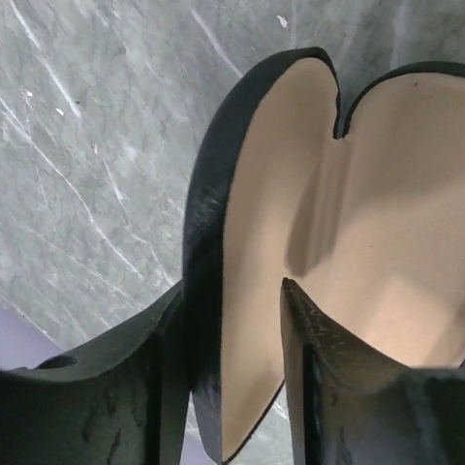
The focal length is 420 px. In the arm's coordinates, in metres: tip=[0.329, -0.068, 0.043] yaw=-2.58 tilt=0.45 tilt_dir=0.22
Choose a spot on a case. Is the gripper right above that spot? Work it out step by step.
Case: pixel (429, 214)
Going straight down, the gripper lands at: (276, 227)
Gap right in the picture ≈ 0.054 m
Gap up in the picture ≈ 0.035 m
Picture right, in the arm's axes = (cos(yaw), sin(yaw)) = (cos(-2.58), sin(-2.58)) = (-0.846, -0.533)
Picture up, in the arm's axes = (-sin(yaw), cos(yaw)) = (0.533, -0.846)
Move = gap right * picture right + gap up * picture up = 0.054 * (-0.846, -0.533) + 0.035 * (0.533, -0.846) = (-0.027, -0.058) m
Goal = tip + move = (0.329, -0.068) + (-0.027, -0.058) = (0.302, -0.126) m
Distance to move = sqrt((-0.027)^2 + (-0.058)^2) = 0.064 m
Lined up (within 0.02 m)? 0.064 >= 0.02, so no
